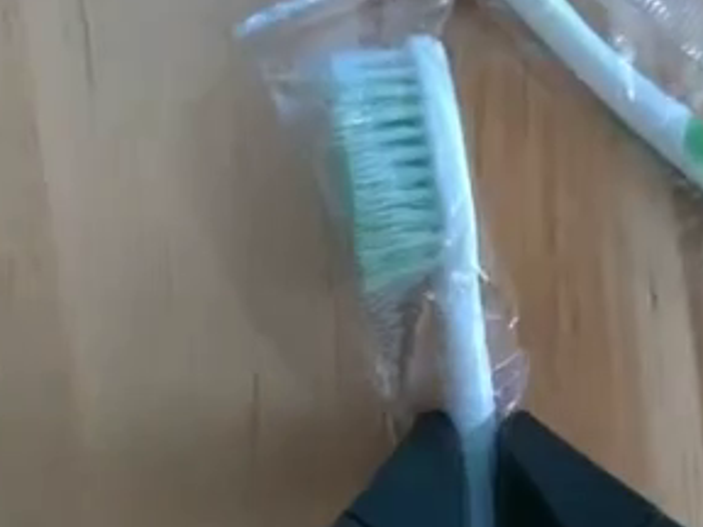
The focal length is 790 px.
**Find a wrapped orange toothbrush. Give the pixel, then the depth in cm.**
Not in this picture

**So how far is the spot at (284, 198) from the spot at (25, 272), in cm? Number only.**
3.1

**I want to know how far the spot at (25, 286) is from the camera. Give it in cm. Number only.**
9.5

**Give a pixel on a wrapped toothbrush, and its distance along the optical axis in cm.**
(408, 208), 9.7 centimeters

